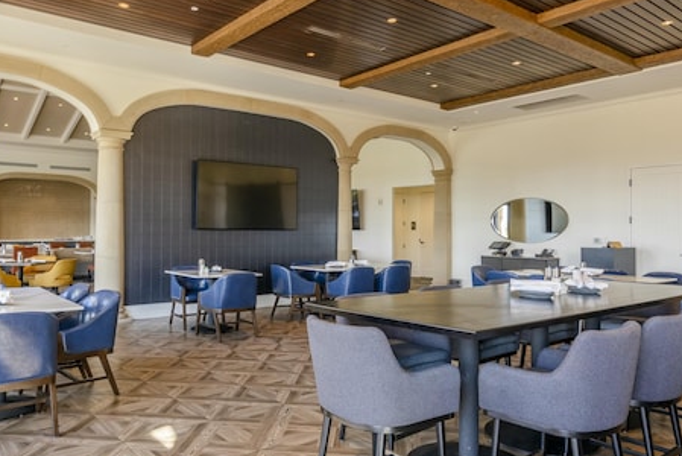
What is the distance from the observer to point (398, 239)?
46.8 feet

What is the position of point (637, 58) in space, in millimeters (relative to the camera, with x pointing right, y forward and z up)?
(3960, 7650, 2269)

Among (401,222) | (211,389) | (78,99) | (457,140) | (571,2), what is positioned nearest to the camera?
(211,389)

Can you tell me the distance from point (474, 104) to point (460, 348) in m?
7.72

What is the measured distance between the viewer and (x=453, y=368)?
252 cm

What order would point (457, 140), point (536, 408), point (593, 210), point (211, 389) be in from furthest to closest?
point (457, 140) > point (593, 210) > point (211, 389) > point (536, 408)

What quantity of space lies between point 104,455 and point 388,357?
1.91 m

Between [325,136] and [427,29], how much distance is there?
384 cm

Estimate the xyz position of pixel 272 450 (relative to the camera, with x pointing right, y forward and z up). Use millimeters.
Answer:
(-414, 3177, -1339)

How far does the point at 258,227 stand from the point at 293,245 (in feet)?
2.74

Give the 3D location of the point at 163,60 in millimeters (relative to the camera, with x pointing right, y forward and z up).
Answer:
(-2341, 6982, 2199)

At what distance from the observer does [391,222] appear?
1431 centimetres

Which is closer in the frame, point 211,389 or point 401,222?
point 211,389

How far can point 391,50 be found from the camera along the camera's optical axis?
7138 mm

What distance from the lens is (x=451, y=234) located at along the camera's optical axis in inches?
471

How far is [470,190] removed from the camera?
11.7 metres

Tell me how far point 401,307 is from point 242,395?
1.83 meters

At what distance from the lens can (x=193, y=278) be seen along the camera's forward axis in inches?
284

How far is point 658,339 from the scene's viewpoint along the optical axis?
2.74 metres

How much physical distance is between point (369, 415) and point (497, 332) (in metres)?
0.68

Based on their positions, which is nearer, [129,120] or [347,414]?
[347,414]

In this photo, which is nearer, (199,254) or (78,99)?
(78,99)

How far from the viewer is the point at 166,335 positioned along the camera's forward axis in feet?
21.5
